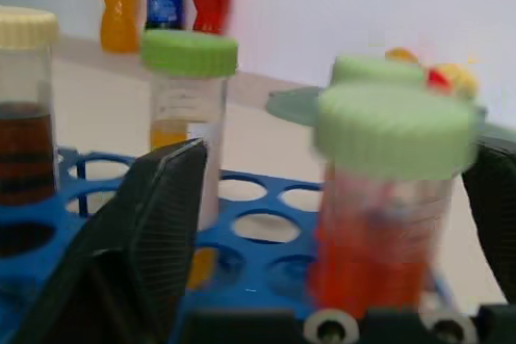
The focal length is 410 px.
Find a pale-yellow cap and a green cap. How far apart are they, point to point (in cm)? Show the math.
Pale-yellow cap: pixel (0, 27), depth ~ 13.6 cm
Green cap: pixel (171, 52), depth ~ 13.8 cm
Offset across the image ~ 5.7 cm
Depth offset = 13.8 - 13.6 = 0.2 cm
Straight-line distance = sqrt(offset across the image**2 + depth offset**2) = sqrt(5.7**2 + 0.2**2) = 5.7 cm
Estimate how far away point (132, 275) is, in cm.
6.2
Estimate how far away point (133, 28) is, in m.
0.72
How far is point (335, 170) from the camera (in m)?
0.10
